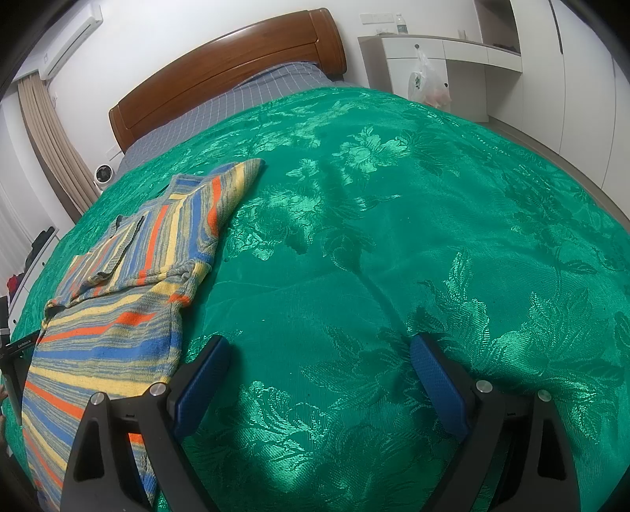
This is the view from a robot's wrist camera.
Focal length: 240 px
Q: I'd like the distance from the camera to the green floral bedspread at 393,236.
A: 5.0 inches.
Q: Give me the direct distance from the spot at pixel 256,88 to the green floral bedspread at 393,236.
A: 53.9 inches.
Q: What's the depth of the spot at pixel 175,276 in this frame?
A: 6.0 inches.
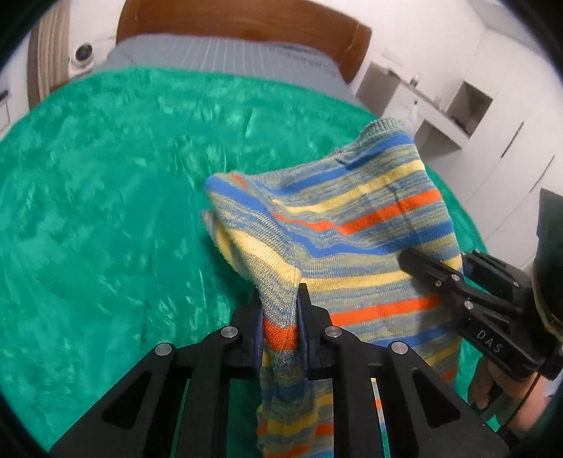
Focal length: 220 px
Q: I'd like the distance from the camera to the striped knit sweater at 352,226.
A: 6.6 inches.
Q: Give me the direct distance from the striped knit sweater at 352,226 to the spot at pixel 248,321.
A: 4.6 inches.
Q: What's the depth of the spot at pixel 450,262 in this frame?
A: 4.9 inches.
